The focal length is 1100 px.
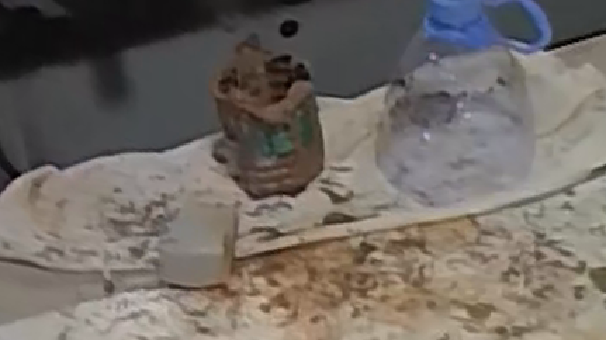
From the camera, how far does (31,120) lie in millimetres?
1772

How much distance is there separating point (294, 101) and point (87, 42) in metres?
1.247

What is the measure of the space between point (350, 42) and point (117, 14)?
40.3 cm

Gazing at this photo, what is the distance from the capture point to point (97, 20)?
1866 mm

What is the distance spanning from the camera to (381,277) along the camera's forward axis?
64.2 cm

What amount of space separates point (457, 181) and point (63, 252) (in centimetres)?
25.5

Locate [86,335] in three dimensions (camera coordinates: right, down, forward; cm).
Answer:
(-12.4, 9.5, 62.6)

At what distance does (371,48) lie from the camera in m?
1.731

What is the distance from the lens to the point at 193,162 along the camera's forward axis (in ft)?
2.488

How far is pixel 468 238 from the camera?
26.09 inches

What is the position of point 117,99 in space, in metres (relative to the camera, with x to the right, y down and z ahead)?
(-0.291, -0.110, 1.736)

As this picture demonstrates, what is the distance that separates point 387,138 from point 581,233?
0.517ft

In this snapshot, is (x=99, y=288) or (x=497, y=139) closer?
(x=99, y=288)

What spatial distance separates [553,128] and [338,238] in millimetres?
174

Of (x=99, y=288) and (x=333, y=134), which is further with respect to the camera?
(x=333, y=134)

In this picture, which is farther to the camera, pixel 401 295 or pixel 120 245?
pixel 120 245

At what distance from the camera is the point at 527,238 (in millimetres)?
657

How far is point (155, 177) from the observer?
74.6 centimetres

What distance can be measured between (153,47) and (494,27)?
3.742 feet

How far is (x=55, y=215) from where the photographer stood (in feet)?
2.394

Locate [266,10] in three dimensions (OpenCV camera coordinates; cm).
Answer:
(-5.7, -24.9, 174.7)
